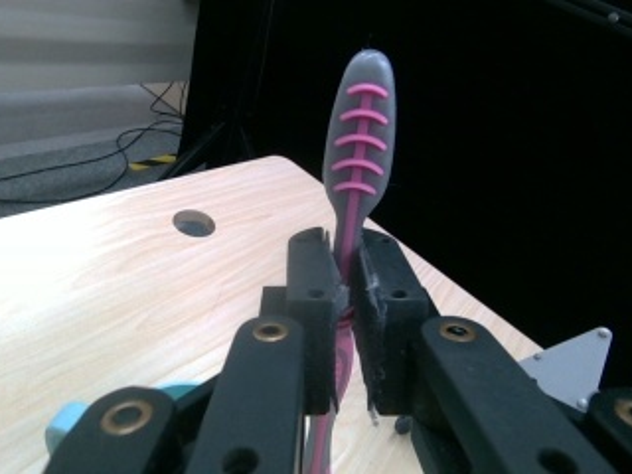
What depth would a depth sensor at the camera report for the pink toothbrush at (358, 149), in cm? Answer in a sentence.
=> From the viewpoint of this photo, the pink toothbrush at (358, 149) is 9.4 cm away.
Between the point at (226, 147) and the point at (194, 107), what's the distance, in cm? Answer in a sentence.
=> The segment joining the point at (226, 147) and the point at (194, 107) has a length of 19.8 cm.
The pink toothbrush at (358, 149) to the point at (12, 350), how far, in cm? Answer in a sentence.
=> Measured in 3D, the distance from the pink toothbrush at (358, 149) to the point at (12, 350) is 33.6 cm.
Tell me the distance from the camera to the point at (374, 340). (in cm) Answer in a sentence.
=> Relative to the camera, the point at (374, 340) sits at a depth of 8.0 cm.
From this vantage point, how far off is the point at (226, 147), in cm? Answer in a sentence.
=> From the viewpoint of this photo, the point at (226, 147) is 156.7 cm away.
